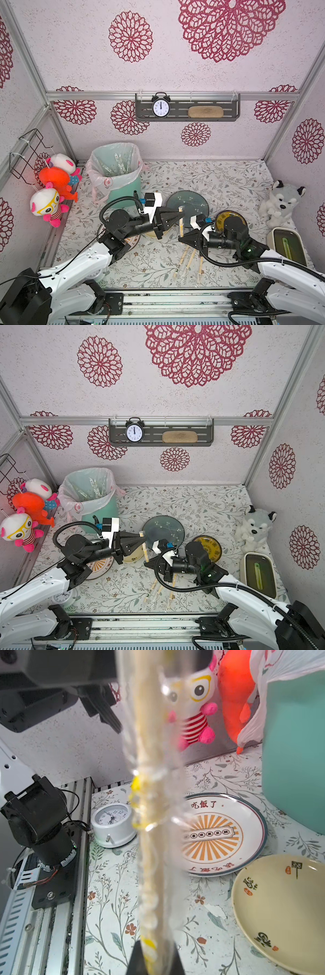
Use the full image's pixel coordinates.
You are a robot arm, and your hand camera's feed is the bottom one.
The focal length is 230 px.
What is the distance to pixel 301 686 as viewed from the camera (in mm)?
300

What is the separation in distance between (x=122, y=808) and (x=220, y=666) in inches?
15.53

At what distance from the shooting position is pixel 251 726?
0.394 m

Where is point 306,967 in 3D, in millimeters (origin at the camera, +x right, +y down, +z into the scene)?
(150, 152, 240)

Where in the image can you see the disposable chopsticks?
(149,872)

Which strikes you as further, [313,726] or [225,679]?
[225,679]

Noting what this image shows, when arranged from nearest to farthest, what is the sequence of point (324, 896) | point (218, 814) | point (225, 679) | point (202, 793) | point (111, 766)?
point (324, 896) → point (218, 814) → point (202, 793) → point (225, 679) → point (111, 766)

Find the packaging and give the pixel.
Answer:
(151, 800)

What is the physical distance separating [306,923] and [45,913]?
0.370 m

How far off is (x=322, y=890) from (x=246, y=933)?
123mm

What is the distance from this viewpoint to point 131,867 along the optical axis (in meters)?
0.399

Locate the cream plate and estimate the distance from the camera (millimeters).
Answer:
(303, 915), 288 millimeters

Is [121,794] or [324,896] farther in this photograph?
[121,794]

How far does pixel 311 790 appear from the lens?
35.7 cm

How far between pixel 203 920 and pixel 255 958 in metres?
0.070

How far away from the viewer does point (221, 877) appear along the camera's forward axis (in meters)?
0.352

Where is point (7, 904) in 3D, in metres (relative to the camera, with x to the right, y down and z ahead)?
(-0.267, 0.148, 0.383)

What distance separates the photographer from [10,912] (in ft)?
1.210

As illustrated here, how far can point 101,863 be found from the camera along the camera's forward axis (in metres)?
0.421

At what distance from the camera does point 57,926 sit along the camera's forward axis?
0.337 m
